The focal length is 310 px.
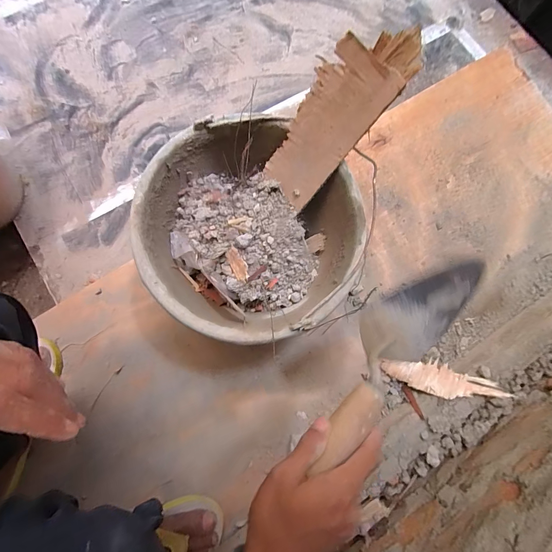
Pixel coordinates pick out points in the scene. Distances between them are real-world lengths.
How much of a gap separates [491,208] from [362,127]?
15.19 inches

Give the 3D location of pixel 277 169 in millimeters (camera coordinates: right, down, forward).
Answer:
(2, -140, 413)

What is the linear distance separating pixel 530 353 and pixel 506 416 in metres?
0.103

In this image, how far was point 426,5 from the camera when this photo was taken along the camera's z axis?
2.310ft

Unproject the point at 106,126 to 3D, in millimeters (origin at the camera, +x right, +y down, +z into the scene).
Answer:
(-326, -287, 602)

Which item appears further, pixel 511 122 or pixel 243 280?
pixel 511 122

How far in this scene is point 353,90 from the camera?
0.319m

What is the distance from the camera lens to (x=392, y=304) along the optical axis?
0.288 m

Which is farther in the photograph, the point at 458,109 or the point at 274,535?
the point at 458,109

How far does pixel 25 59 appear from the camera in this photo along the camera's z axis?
626 millimetres

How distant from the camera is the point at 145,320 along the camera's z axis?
51.5 cm

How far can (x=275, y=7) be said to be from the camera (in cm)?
69.4

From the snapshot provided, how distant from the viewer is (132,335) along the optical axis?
50.9cm

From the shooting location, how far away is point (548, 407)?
43.9cm

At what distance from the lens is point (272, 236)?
38.7 cm

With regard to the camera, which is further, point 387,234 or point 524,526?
point 387,234

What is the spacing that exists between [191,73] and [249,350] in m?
0.571

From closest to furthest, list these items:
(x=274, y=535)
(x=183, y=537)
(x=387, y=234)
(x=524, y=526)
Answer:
1. (x=274, y=535)
2. (x=524, y=526)
3. (x=183, y=537)
4. (x=387, y=234)

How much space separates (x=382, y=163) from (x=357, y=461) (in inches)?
19.04

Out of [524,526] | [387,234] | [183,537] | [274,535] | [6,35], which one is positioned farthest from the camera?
[6,35]

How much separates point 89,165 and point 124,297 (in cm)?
27.3

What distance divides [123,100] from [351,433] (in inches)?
27.67

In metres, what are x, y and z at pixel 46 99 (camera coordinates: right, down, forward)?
(-0.447, -0.343, 0.609)
